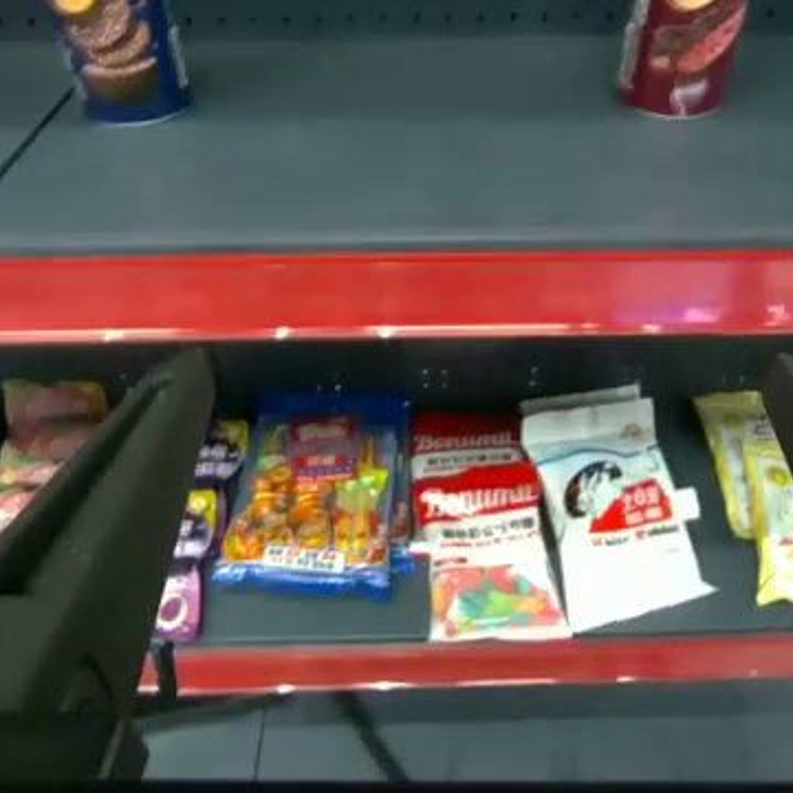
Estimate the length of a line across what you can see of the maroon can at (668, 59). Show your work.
True size ≈ 6.2 cm
Opposite edges: (622, 59), (732, 59)
Size in the image = 732 - 622 = 110 px
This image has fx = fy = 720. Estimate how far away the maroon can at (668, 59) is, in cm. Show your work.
Depth = focal length * true size / size in the image = 720 * 6.2 / 110 = 40.6 cm
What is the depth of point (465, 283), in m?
0.336
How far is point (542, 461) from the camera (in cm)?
69.9
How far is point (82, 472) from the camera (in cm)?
9.4
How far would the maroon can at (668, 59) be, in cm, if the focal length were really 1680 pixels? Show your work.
Depth = focal length * true size / size in the image = 1680 * 6.2 / 110 = 94.7 cm
